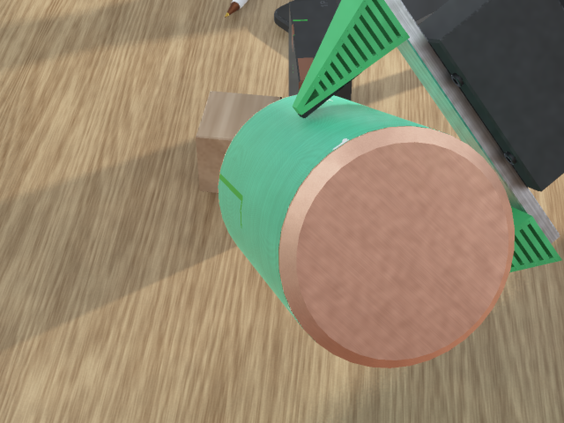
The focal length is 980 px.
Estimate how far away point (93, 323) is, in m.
0.481
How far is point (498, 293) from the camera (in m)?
0.299
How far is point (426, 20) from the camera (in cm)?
34.6
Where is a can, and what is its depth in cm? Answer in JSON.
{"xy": [368, 228], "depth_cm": 28.3}
